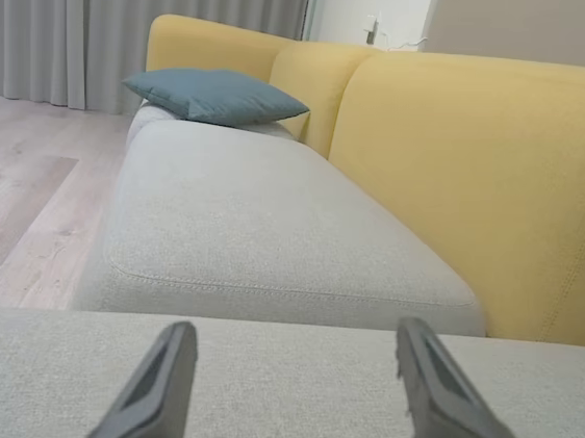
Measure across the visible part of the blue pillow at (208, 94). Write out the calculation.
Actual span ≈ 65.0 cm
Opposite edges: (124, 83), (307, 109)
Span in pixels = √((307 − 124)² + (109 − 83)²) = 185 px
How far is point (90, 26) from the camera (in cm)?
321.7
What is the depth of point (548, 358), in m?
0.52
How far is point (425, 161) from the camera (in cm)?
103.7
